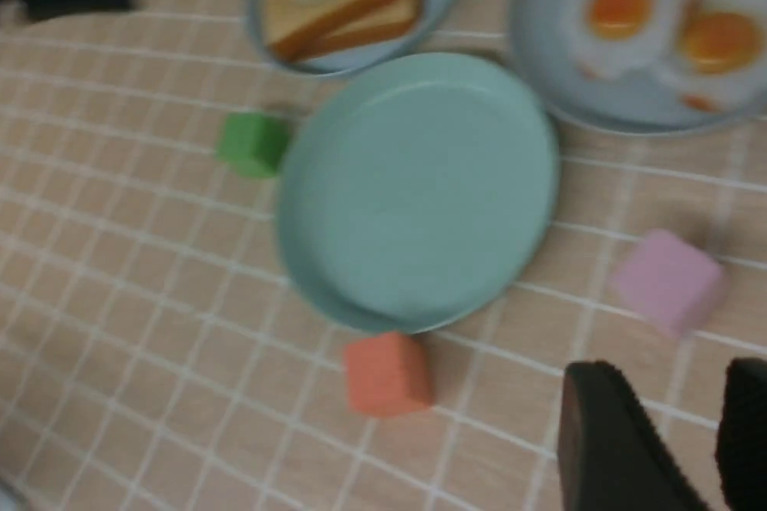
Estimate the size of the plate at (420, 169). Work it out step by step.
Real size ≈ 18.3 cm
Edges: (283, 260), (549, 126)
Size in the image = √((549 − 283)² + (260 − 126)²) = 298 px
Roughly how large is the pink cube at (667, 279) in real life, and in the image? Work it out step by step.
Real size ≈ 4.5 cm
Edges: (633, 252), (709, 314)
Size in the image = √((709 − 633)² + (314 − 252)²) = 98 px
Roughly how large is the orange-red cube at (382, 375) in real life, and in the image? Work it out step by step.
Real size ≈ 4.5 cm
Edges: (347, 382), (428, 367)
Size in the image = √((428 − 347)² + (382 − 367)²) = 82 px
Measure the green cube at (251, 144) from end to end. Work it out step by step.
Real size ≈ 4.6 cm
Edges: (242, 175), (262, 113)
Size in the image = √((262 − 242)² + (175 − 113)²) = 65 px
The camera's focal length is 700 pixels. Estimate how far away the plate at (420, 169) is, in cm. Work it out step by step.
Depth = focal length × real size / size in the image = 700 × 18.3 / 298 = 43.0 cm
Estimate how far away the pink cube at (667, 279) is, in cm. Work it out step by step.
Depth = focal length × real size / size in the image = 700 × 4.5 / 98 = 32.1 cm
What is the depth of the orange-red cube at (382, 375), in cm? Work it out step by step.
Depth = focal length × real size / size in the image = 700 × 4.5 / 82 = 38.4 cm
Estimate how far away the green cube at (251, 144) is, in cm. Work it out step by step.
Depth = focal length × real size / size in the image = 700 × 4.6 / 65 = 49.5 cm
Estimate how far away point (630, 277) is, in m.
0.325
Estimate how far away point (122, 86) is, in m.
0.615
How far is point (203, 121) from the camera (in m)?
0.552
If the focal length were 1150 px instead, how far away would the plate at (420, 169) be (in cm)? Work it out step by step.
Depth = focal length × real size / size in the image = 1150 × 18.3 / 298 = 70.6 cm
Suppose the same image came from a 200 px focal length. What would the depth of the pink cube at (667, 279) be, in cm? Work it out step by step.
Depth = focal length × real size / size in the image = 200 × 4.5 / 98 = 9.2 cm
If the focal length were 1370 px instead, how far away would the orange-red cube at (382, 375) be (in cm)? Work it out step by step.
Depth = focal length × real size / size in the image = 1370 × 4.5 / 82 = 75.2 cm
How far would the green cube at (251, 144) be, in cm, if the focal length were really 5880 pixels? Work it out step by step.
Depth = focal length × real size / size in the image = 5880 × 4.6 / 65 = 416.1 cm
